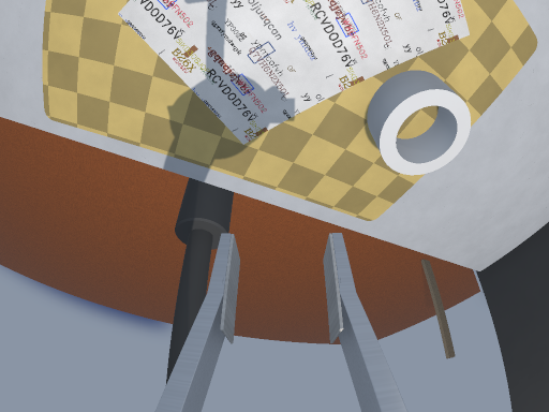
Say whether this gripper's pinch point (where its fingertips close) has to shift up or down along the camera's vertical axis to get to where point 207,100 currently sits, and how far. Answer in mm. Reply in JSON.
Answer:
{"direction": "up", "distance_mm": 133}

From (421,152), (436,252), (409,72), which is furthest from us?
(436,252)

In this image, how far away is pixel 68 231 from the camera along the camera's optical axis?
1996 millimetres

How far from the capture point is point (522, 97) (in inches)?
9.48

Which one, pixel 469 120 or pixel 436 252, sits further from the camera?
pixel 436 252

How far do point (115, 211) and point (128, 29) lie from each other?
6.267ft

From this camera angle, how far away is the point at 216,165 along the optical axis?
34.5 centimetres

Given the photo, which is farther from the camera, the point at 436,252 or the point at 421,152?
the point at 436,252

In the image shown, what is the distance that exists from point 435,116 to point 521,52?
0.511 ft

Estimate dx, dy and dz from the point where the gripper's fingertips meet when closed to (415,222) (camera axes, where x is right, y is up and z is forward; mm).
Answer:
(250, -11, 322)

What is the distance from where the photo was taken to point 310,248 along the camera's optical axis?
2.147 m

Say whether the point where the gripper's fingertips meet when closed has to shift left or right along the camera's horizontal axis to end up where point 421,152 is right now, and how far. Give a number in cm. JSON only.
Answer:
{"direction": "right", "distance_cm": 17.3}

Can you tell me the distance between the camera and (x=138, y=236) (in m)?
2.027

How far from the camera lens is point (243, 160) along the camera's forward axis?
34.0 centimetres

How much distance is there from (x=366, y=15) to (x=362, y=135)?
14.5cm

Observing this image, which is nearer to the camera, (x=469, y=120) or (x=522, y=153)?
(x=469, y=120)

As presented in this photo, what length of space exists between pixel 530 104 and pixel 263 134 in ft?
1.272

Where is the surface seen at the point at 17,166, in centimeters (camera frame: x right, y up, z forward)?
(-194.0, 29.6, 139.3)

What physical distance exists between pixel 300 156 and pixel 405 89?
0.153m

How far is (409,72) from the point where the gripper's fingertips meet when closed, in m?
0.243

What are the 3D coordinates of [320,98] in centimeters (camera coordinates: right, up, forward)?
(4.9, 11.6, 27.4)

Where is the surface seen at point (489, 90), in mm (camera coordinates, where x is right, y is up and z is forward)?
(269, 144, 245)

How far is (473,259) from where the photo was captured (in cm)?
57.2

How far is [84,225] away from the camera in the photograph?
192.9cm

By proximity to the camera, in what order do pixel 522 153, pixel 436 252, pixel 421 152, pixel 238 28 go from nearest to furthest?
1. pixel 238 28
2. pixel 421 152
3. pixel 522 153
4. pixel 436 252

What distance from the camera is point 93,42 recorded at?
0.677 feet

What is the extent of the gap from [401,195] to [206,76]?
322 mm
